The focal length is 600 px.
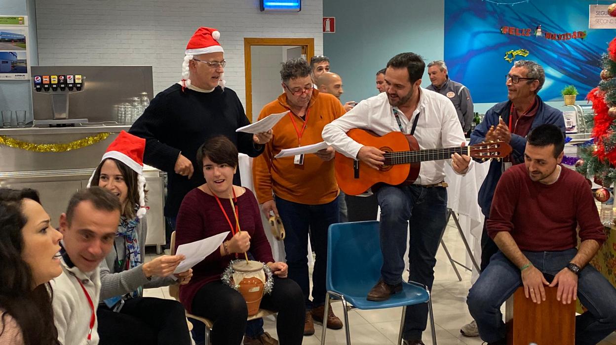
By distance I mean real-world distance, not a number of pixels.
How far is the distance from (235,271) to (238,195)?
429 millimetres

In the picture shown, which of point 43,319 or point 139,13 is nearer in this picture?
point 43,319

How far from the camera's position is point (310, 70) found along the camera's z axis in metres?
3.76

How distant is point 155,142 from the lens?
129 inches

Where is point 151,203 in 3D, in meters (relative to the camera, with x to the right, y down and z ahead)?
(-1.63, 0.33, 6.28)

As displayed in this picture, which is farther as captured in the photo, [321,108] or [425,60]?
[425,60]

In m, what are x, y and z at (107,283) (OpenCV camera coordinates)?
(-0.80, 0.44, 2.40)

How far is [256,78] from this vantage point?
435 inches

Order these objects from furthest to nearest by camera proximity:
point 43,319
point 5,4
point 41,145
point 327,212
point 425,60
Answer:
point 425,60 > point 5,4 > point 41,145 > point 327,212 > point 43,319

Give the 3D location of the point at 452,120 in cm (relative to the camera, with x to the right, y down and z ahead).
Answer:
(79, -28, 330)

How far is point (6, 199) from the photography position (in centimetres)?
160

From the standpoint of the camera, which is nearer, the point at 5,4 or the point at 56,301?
the point at 56,301

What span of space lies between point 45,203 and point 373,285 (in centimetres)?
394

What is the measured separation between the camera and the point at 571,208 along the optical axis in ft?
10.3

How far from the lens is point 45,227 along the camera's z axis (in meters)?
1.63

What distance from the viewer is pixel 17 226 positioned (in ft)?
5.12

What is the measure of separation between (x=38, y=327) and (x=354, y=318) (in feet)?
9.77

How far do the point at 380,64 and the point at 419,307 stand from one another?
24.9ft

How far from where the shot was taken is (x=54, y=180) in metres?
6.04

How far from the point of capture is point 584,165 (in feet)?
12.6

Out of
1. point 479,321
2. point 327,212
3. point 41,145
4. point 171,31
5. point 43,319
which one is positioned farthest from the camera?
point 171,31

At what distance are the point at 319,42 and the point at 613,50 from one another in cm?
607

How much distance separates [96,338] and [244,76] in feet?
23.9
